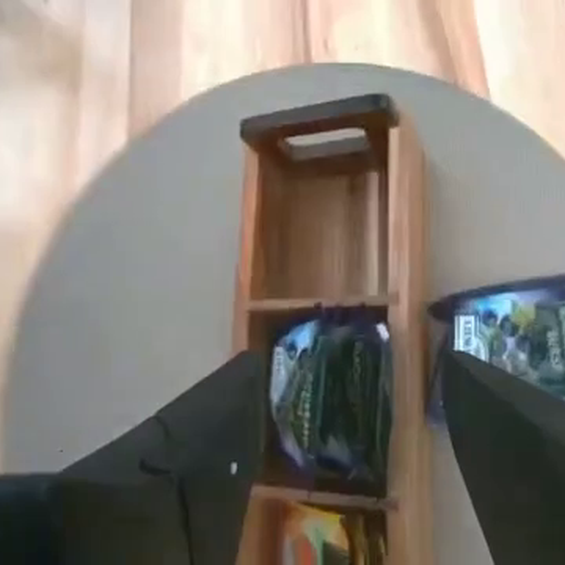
### After mirroring the image left-to-right, would the dark blue packet at [526, 353] sit to the left or right of the dark tea packet at [330, 399]? Answer in JSON.
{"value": "left"}

### If you sort the dark tea packet at [330, 399] and the dark blue packet at [526, 353] by x ascending, which is at index 0, the dark blue packet at [526, 353] or the dark tea packet at [330, 399]? Answer in JSON.
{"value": "the dark tea packet"}

